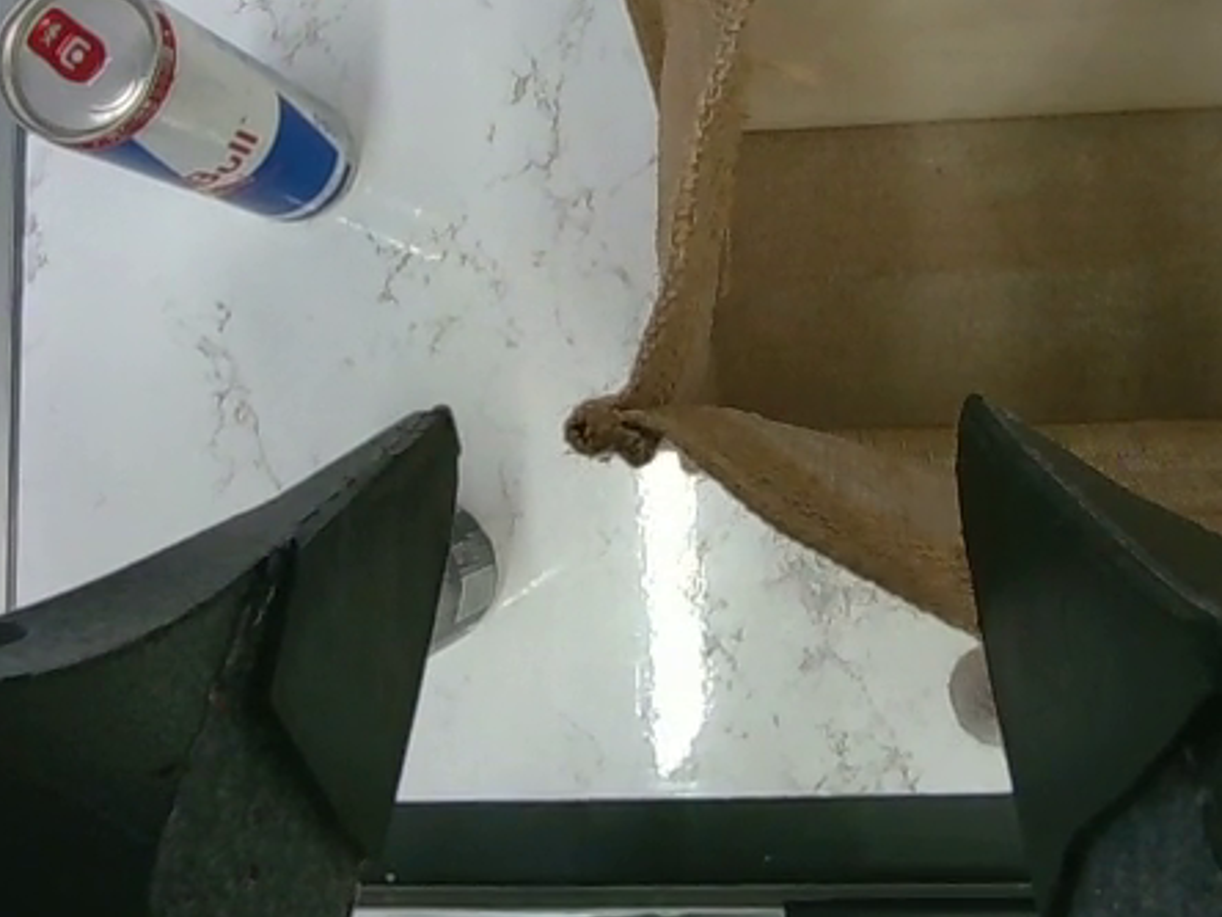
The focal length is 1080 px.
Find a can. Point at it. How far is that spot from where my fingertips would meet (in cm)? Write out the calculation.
Where the fingertips would meet: at (703, 434), depth ~ 14.9 cm
Can: at (108, 72), depth ~ 30.9 cm
Forward = object depth - fingertip depth = 30.9 - 14.9 = 16.0 cm
Right of the fingertips ~ -17.4 cm
Down from the fingertips ~ -8.4 cm
Distance = sqrt(forward**2 + right**2 + down**2) = sqrt(16.0**2 + (-17.4)**2 + (-8.4)**2) = 25.1 cm
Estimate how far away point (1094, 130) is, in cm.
40.6
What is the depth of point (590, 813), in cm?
40.6
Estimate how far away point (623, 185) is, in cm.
42.6
